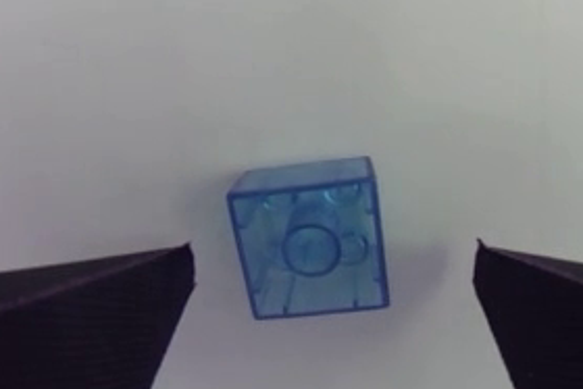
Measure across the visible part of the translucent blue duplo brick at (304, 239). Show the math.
True span ≈ 3.3 cm
Edges: (237, 247), (382, 231)
Apparent span = √((382 - 237)² + (247 - 231)²) = 146 px
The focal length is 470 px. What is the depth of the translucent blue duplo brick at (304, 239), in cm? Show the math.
Distance = focal length × true span / apparent span = 470 × 3.3 / 146 = 10.6 cm
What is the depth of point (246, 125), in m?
0.12
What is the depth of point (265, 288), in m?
0.10
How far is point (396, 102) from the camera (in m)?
0.12
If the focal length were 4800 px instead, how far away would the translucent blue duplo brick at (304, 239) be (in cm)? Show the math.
Distance = focal length × true span / apparent span = 4800 × 3.3 / 146 = 108.5 cm
